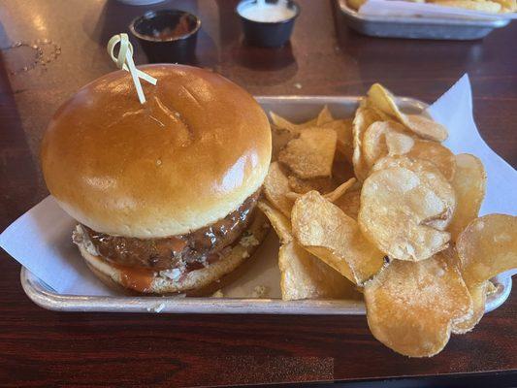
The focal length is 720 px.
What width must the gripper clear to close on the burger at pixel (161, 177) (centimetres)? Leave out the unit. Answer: 11.6
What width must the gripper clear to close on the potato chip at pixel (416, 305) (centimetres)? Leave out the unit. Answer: 5.1
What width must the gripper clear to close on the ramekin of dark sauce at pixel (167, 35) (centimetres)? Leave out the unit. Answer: 5.3
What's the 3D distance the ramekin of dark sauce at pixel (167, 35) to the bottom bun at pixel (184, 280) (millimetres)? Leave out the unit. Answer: 242
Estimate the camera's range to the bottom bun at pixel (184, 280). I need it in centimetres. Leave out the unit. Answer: 39.9
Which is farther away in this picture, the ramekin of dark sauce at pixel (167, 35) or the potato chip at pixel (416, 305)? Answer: ramekin of dark sauce
